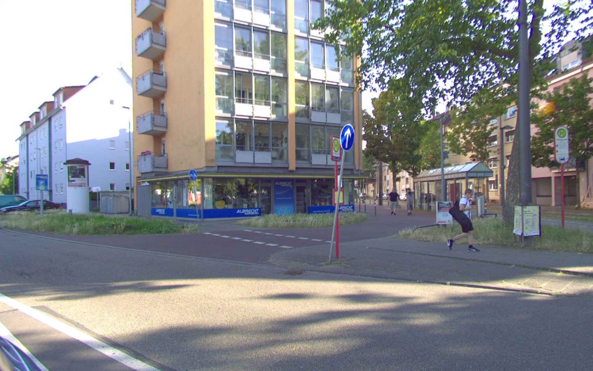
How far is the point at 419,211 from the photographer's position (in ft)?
88.4

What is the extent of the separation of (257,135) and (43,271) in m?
16.2

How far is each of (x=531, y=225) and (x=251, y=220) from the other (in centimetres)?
1481

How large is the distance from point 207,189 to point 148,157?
5.98 meters

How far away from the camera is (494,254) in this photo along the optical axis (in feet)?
29.6

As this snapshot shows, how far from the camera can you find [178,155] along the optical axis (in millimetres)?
23078

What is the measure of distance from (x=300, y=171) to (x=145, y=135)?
465 inches

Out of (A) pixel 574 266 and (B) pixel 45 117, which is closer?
(A) pixel 574 266

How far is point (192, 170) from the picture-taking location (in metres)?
18.6

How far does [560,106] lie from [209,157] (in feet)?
89.8

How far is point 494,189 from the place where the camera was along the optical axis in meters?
44.1

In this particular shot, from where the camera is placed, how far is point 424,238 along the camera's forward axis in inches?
480

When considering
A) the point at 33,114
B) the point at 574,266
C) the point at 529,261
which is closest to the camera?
the point at 574,266

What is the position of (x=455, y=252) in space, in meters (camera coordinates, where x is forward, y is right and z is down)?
(9.21, 4.22, 1.74)

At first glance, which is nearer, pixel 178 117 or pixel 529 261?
pixel 529 261

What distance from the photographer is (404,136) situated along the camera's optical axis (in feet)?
99.0

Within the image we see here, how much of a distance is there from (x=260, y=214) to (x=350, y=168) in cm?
688

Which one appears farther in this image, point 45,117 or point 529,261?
point 45,117

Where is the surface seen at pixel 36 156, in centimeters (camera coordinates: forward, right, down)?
(5528, -4085, -434)

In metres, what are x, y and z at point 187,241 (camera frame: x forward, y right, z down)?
(12.76, -3.96, 1.97)

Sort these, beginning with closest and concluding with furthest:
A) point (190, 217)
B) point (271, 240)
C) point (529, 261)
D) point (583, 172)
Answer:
point (529, 261) → point (271, 240) → point (190, 217) → point (583, 172)

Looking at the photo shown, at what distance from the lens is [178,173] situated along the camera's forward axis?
76.1ft

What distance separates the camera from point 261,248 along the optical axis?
11.2 m
